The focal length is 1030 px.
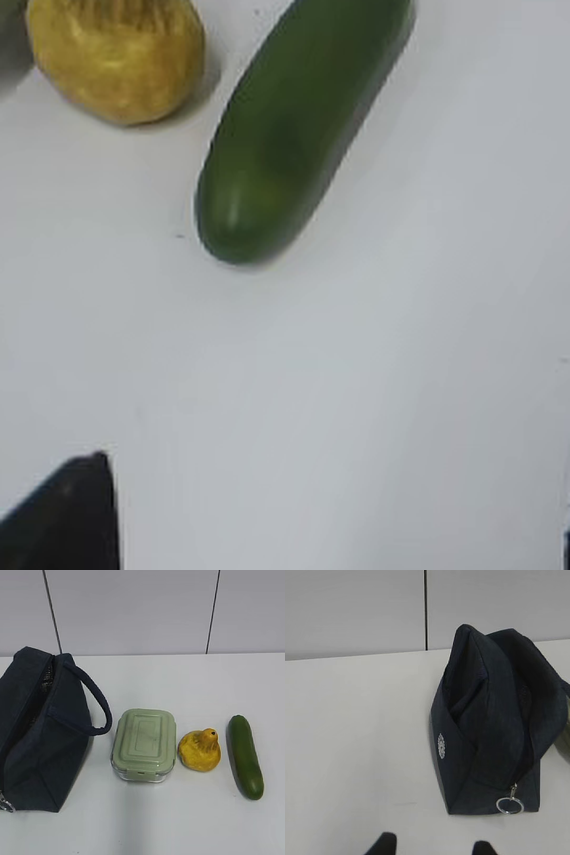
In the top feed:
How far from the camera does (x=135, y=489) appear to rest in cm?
35.6

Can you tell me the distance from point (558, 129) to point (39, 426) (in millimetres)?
250

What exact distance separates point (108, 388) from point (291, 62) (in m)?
0.149

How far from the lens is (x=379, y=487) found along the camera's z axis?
1.161 ft

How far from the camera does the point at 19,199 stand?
43.1 cm

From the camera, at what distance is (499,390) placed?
374 mm

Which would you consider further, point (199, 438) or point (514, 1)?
point (514, 1)

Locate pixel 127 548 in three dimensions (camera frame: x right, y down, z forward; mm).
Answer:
(-52, 87, 344)

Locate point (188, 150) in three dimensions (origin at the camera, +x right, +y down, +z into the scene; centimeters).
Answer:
(-4.1, -5.7, 44.4)

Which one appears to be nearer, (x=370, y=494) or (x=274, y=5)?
(x=370, y=494)

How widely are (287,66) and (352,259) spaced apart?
82mm

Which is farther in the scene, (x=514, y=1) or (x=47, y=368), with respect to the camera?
(x=514, y=1)

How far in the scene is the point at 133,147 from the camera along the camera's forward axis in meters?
0.445

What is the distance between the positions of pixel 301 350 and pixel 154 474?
7.1 centimetres

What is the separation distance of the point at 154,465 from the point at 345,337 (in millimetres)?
85

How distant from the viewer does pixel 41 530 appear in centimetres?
9.8

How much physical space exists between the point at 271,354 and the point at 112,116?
12.7 cm

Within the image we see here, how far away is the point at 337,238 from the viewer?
415 millimetres

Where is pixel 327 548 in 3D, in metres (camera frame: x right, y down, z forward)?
(0.014, 0.088, 0.342)

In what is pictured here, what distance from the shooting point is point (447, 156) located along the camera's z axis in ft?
1.443

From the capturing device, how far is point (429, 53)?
0.476 m
